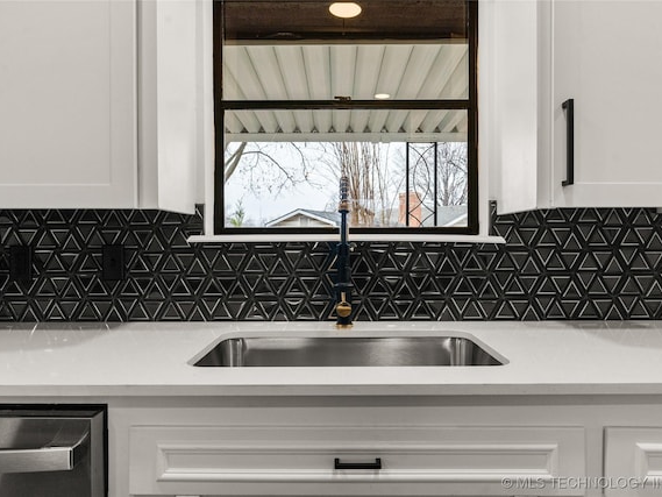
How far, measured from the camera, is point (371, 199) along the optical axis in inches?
67.8

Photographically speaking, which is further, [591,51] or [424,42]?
[424,42]

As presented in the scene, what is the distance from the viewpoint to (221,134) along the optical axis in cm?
171

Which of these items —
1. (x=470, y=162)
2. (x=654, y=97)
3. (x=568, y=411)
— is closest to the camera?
(x=568, y=411)

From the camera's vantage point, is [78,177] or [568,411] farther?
[78,177]

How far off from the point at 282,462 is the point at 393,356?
581mm

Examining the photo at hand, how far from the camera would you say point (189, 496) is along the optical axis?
3.22 feet

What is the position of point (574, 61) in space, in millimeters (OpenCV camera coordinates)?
(580, -447, 1192)

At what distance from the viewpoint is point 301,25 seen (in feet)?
5.68

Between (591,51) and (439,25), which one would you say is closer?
(591,51)

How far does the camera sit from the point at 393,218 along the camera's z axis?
5.64ft

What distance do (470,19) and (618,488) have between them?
4.72 feet

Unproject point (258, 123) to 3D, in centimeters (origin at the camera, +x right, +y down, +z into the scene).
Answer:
(-25, -42, 173)

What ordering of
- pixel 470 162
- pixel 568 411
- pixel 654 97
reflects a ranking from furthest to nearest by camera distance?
pixel 470 162
pixel 654 97
pixel 568 411

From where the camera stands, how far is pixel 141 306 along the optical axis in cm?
161

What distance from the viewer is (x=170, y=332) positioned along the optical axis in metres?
1.45

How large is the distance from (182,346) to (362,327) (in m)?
0.53

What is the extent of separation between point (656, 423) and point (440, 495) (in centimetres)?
43

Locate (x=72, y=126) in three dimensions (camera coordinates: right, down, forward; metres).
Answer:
(-0.62, -0.29, 1.23)

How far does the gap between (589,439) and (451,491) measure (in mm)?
280

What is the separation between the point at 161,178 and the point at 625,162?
1125mm

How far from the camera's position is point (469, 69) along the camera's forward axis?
1.69m

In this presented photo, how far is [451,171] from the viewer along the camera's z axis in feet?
5.63
